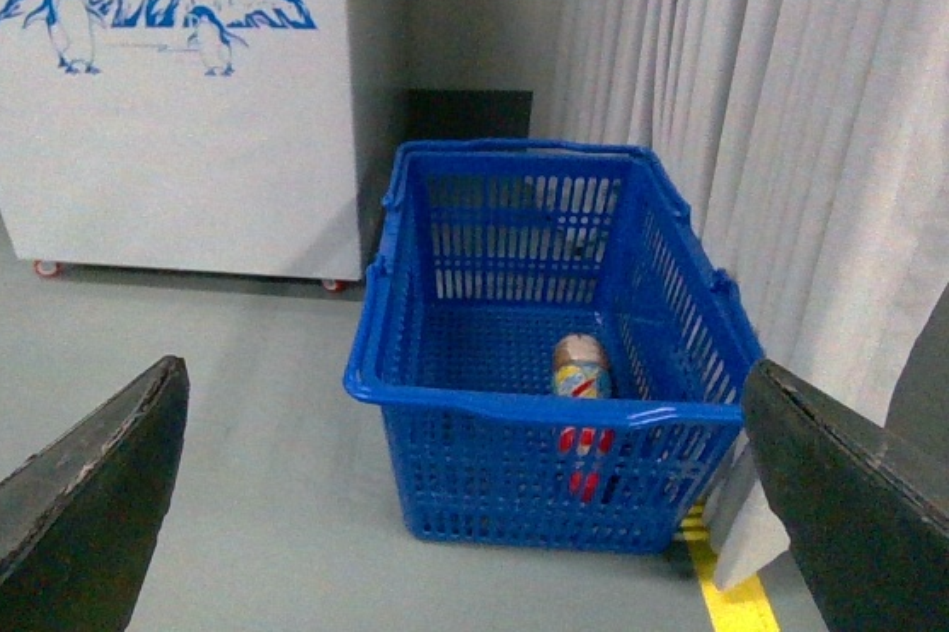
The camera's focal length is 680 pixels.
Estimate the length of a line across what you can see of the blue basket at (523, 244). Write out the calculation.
Physical size ≈ 29.9 cm
Opposite edges: (358, 331), (757, 359)
Size in the image = √((757 − 358)² + (359 − 331)²) = 400 px
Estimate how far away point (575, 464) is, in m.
0.545
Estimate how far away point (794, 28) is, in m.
0.468
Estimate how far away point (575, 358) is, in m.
0.745
